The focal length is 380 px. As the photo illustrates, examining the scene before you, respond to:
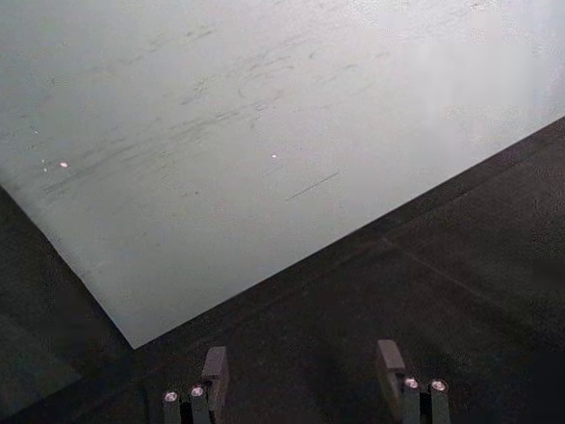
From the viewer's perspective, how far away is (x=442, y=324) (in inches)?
11.78

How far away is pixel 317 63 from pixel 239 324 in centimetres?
50.0

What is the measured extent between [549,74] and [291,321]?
91.2 centimetres

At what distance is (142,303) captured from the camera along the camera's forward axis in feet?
2.385

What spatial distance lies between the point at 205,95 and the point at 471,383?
22.23 inches

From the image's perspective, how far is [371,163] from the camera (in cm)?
79.1

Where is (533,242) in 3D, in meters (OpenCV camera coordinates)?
(0.229, 0.028, 0.340)

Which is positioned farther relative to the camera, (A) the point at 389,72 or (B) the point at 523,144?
(A) the point at 389,72

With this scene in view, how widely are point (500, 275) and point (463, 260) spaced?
0.113 ft

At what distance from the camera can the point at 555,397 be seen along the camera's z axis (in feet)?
0.753

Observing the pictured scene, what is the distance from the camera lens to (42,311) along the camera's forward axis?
0.594 meters

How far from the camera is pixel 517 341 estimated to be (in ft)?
0.876

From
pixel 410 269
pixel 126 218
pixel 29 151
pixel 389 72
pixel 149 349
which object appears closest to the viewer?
pixel 410 269

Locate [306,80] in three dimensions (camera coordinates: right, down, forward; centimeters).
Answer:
(4.4, -24.2, 69.3)

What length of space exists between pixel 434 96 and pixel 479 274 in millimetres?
569

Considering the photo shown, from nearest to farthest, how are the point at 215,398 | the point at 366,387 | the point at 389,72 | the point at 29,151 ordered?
1. the point at 215,398
2. the point at 366,387
3. the point at 29,151
4. the point at 389,72

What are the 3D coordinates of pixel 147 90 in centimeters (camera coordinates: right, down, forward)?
(-21.9, -19.8, 61.4)

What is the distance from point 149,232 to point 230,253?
0.158 m

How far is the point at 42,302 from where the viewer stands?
593 mm

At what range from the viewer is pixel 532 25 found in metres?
0.817

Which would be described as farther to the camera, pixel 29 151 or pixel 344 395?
pixel 29 151

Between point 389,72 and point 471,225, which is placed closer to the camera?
point 471,225

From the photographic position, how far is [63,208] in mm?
631
